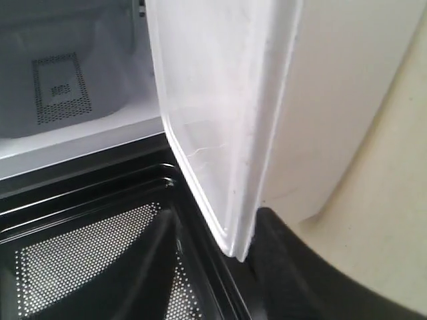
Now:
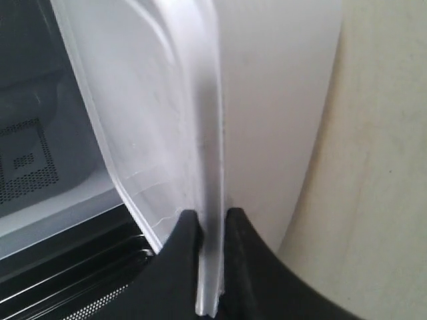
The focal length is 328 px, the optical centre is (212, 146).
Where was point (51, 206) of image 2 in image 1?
[85, 129]
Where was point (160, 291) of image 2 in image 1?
on the gripper
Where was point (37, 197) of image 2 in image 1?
[71, 122]
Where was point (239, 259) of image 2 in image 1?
on the gripper
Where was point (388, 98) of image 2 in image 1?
[421, 27]
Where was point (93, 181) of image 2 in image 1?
[124, 113]
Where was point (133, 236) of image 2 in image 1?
[156, 165]
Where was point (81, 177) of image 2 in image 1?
[112, 108]
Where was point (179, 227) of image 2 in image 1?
on the gripper
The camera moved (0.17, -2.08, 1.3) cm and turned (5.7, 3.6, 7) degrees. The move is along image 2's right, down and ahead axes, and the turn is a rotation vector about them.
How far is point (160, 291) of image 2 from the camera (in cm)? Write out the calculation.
Match in image 1: it moves with the camera, so can't triangulate
Depth ≈ 6.8 cm
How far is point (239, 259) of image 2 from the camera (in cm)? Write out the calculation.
Match in image 1: it moves with the camera, so can't triangulate
Depth ≈ 8.5 cm
